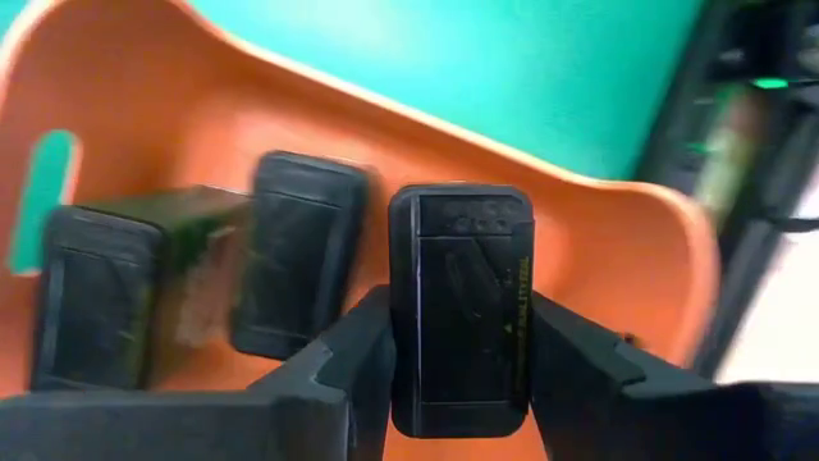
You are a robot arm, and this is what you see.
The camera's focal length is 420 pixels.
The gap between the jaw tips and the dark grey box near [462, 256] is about 1.0 in.
